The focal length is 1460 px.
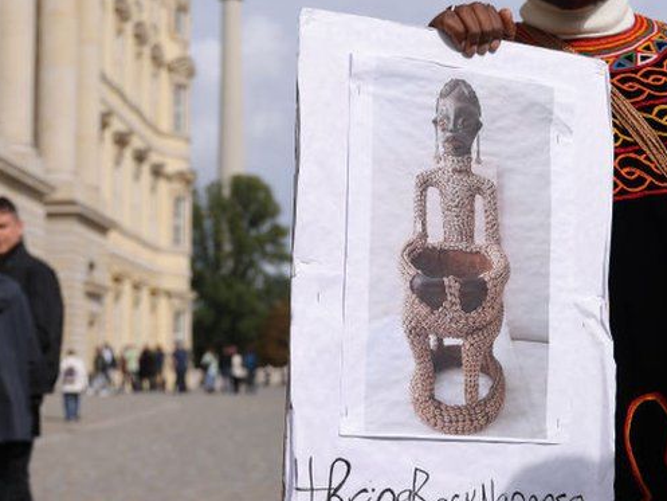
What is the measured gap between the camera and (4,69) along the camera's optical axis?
123 feet

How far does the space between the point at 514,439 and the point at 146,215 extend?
62.7 m

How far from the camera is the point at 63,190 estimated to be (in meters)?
43.3

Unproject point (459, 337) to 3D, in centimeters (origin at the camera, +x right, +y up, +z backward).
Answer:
(20, -14, -232)

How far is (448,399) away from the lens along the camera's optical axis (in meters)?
2.31

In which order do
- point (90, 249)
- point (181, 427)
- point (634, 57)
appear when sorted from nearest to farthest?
1. point (634, 57)
2. point (181, 427)
3. point (90, 249)

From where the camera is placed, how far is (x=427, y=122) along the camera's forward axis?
2.36 m

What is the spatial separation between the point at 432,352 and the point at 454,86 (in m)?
0.45

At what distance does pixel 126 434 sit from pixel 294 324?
21450 millimetres

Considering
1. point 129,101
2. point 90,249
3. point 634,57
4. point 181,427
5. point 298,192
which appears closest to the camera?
point 298,192

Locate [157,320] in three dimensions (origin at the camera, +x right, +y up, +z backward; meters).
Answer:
(-7.87, -3.12, -65.63)

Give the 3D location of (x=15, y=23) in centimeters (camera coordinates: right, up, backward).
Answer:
(-814, 581, -3740)

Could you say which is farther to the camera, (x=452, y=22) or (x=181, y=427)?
(x=181, y=427)

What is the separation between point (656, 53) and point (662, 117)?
0.16 m

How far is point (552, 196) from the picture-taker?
2.43 meters

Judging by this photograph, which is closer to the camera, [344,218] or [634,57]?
[344,218]

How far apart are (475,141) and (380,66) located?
21 centimetres

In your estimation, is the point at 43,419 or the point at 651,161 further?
the point at 43,419

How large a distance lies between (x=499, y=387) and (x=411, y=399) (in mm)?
160

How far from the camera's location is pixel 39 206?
124 feet

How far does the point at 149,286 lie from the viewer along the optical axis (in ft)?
206

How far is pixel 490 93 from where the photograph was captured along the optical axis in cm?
243

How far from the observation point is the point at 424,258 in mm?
2313
